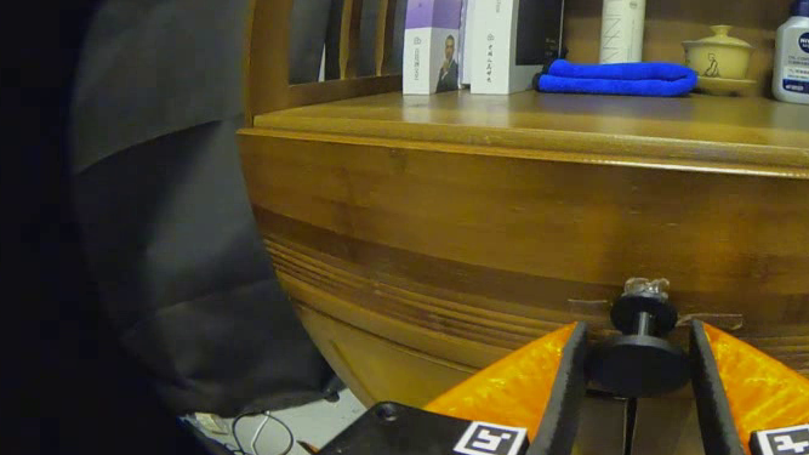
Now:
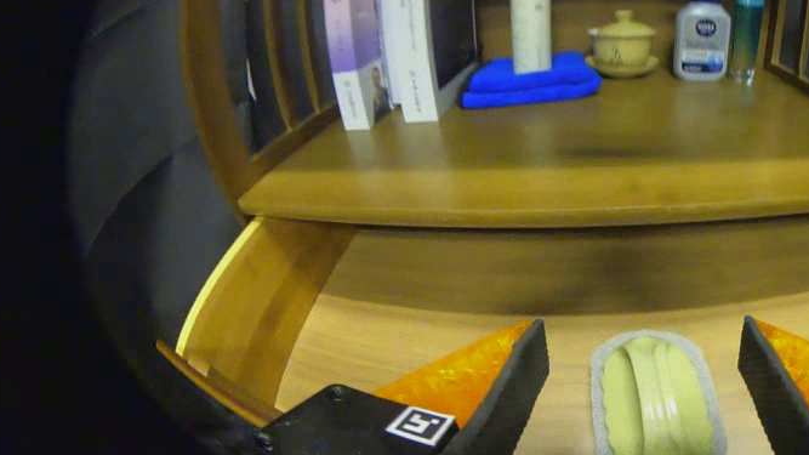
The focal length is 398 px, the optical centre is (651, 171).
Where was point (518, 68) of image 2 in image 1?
[605, 61]
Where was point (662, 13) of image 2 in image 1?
[760, 38]
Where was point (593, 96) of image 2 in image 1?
[687, 97]
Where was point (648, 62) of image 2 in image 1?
[746, 79]
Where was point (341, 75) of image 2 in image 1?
[413, 32]
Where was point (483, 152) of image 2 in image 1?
[551, 109]
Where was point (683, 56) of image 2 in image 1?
[784, 73]
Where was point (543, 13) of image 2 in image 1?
[637, 13]
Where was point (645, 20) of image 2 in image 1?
[743, 38]
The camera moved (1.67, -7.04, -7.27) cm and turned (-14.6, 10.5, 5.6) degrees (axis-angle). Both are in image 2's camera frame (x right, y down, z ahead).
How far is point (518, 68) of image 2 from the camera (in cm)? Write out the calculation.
In image 1: (605, 61)
Lens distortion: too large to triangulate
Depth by eye ≈ 38.8 cm
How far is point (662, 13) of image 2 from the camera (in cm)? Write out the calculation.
In image 1: (760, 38)
Lens distortion: too large to triangulate
Depth by eye ≈ 46.9 cm
